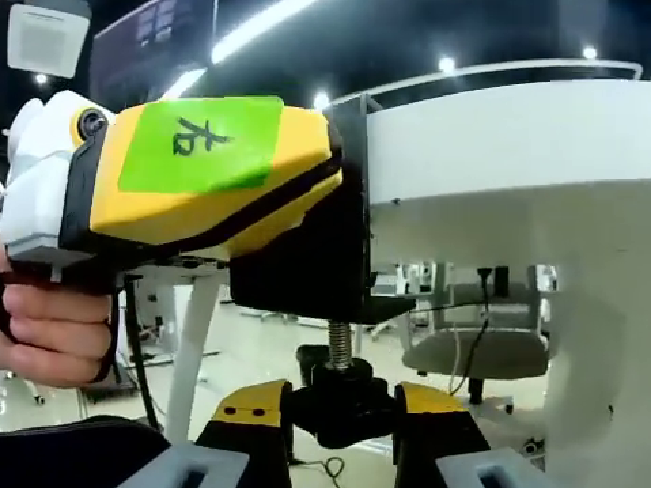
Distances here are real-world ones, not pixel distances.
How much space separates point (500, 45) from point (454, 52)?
1.722 feet

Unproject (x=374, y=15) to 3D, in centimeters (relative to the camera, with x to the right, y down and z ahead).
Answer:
(40.3, -210.0, 199.1)

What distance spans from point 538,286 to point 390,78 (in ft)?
9.069

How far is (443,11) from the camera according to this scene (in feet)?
5.904

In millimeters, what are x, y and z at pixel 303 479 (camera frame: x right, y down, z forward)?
(-87, 758, 696)

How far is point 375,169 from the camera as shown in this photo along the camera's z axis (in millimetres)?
62

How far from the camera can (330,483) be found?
67.4 centimetres

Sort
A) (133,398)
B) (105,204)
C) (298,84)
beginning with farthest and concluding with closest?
(298,84)
(133,398)
(105,204)

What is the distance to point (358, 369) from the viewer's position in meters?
0.089

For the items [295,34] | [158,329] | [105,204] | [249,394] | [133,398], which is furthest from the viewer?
[295,34]

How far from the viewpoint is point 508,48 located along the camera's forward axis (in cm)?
199.3

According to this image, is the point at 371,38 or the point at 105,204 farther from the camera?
the point at 371,38

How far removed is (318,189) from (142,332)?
7.295ft

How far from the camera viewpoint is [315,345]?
1.394 m

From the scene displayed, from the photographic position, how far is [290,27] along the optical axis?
7.116ft

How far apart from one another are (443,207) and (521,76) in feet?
11.677

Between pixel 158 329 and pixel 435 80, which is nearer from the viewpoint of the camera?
pixel 158 329

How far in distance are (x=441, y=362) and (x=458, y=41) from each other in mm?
2904

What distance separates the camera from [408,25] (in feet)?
6.724

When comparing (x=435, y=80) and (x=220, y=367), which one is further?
(x=435, y=80)

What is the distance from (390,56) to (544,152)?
3.186 m

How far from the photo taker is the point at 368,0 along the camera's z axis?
71.79 inches

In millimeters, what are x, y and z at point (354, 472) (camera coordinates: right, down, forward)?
(79, 758, 727)
